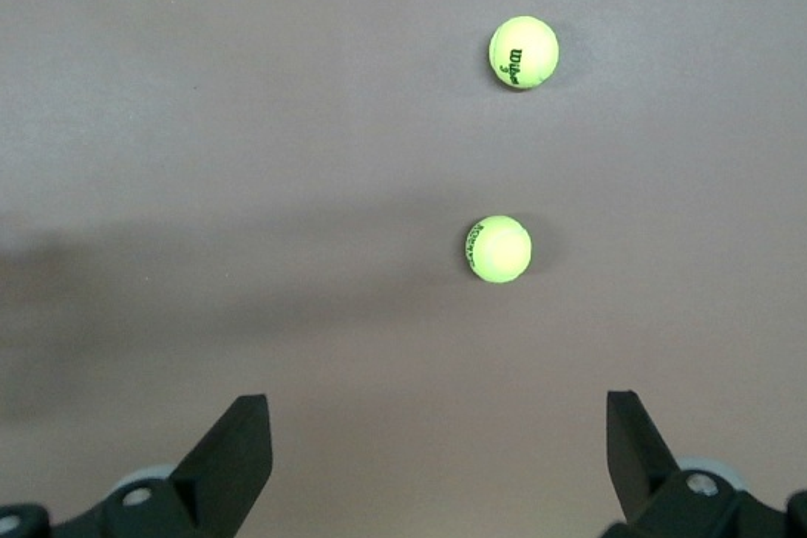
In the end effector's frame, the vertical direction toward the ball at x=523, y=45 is up.
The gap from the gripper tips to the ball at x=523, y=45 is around 42.0 centimetres.
